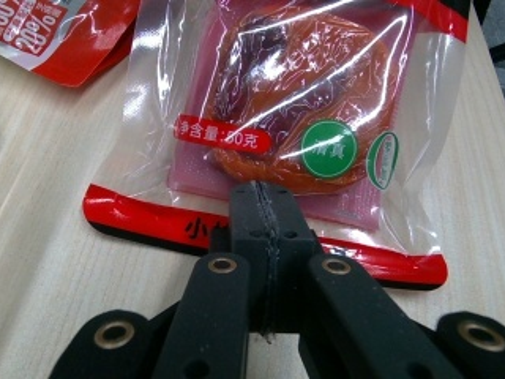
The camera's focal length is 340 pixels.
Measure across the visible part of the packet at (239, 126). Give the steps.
Real size ≈ 12.7 cm
Edge pixels: (124, 117), (442, 144)
Apparent size = sqrt((442 - 124)^2 + (144 - 117)^2) = 319 px
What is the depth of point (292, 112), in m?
0.10
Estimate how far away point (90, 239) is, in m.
0.11
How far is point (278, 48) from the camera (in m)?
0.10
